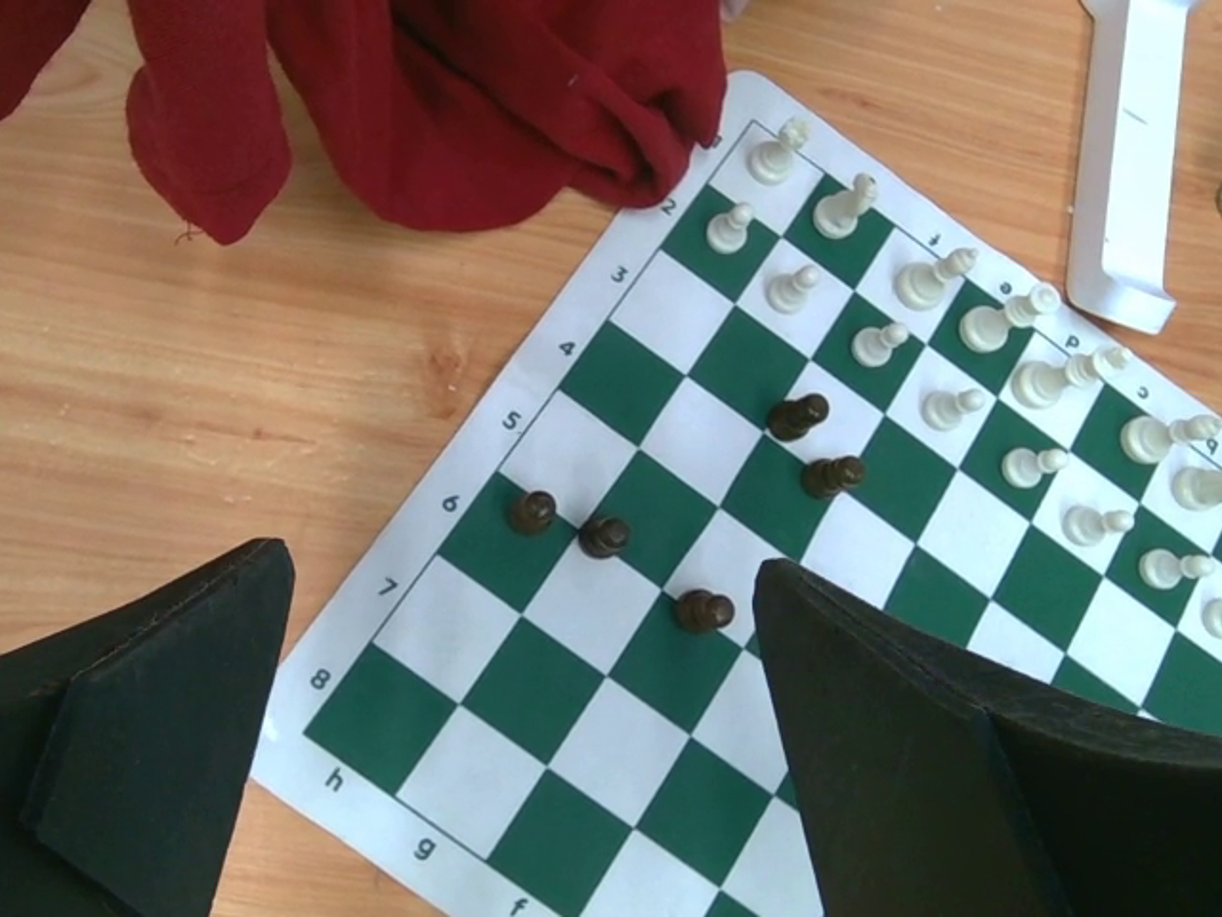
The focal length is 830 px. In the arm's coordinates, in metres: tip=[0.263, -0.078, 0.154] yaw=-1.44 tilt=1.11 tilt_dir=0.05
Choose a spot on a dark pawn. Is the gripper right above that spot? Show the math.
Dark pawn: at (797, 415)
Spot straight below the gripper: (456, 613)
Offset right in the image ≈ 0.121 m
Offset up in the image ≈ 0.074 m
Image right, in the arm's axes = (cos(yaw), sin(yaw)) = (cos(-1.44), sin(-1.44)) = (0.130, -0.991)
Image up, in the arm's axes = (-sin(yaw), cos(yaw)) = (0.991, 0.130)
Move = offset right * image right + offset up * image up = 0.121 * (0.130, -0.991) + 0.074 * (0.991, 0.130) = (0.089, -0.110) m
Goal = tip + move = (0.263, -0.078) + (0.089, -0.110) = (0.352, -0.188) m
Length of the move = sqrt(0.089^2 + (-0.110)^2) = 0.141 m
Lined up (within 0.02 m)? 0.141 >= 0.02, so no
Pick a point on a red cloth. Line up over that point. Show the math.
Red cloth: at (487, 104)
Spot straight below the gripper: (456, 613)
Offset right in the image ≈ 0.003 m
Offset up in the image ≈ 0.184 m
Image right, in the arm's axes = (cos(yaw), sin(yaw)) = (cos(-1.44), sin(-1.44)) = (0.130, -0.991)
Image up, in the arm's axes = (-sin(yaw), cos(yaw)) = (0.991, 0.130)
Move = offset right * image right + offset up * image up = 0.003 * (0.130, -0.991) + 0.184 * (0.991, 0.130) = (0.183, 0.021) m
Goal = tip + move = (0.263, -0.078) + (0.183, 0.021) = (0.446, -0.057) m
Length of the move = sqrt(0.183^2 + 0.021^2) = 0.184 m
Lined up to begin with (within 0.02 m)? 0.184 >= 0.02, so no
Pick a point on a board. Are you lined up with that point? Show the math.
Board: at (522, 736)
Spot straight below the gripper: (456, 613)
Offset right in the image ≈ 0.025 m
Offset up in the image ≈ -0.041 m
Image right, in the arm's axes = (cos(yaw), sin(yaw)) = (cos(-1.44), sin(-1.44)) = (0.130, -0.991)
Image up, in the arm's axes = (-sin(yaw), cos(yaw)) = (0.991, 0.130)
Move = offset right * image right + offset up * image up = 0.025 * (0.130, -0.991) + (-0.041) * (0.991, 0.130) = (-0.037, -0.030) m
Goal = tip + move = (0.263, -0.078) + (-0.037, -0.030) = (0.226, -0.108) m
Length of the move = sqrt((-0.037)^2 + (-0.030)^2) = 0.048 m
Lined up (within 0.02 m)? 0.048 >= 0.02, so no
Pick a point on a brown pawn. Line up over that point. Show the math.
Brown pawn: at (701, 610)
Spot straight below the gripper: (456, 613)
Offset right in the image ≈ 0.082 m
Offset up in the image ≈ 0.002 m
Image right, in the arm's axes = (cos(yaw), sin(yaw)) = (cos(-1.44), sin(-1.44)) = (0.130, -0.991)
Image up, in the arm's axes = (-sin(yaw), cos(yaw)) = (0.991, 0.130)
Move = offset right * image right + offset up * image up = 0.082 * (0.130, -0.991) + 0.002 * (0.991, 0.130) = (0.013, -0.081) m
Goal = tip + move = (0.263, -0.078) + (0.013, -0.081) = (0.276, -0.159) m
Length of the move = sqrt(0.013^2 + (-0.081)^2) = 0.082 m
Lined up to begin with (within 0.02 m)? 0.082 >= 0.02, so no
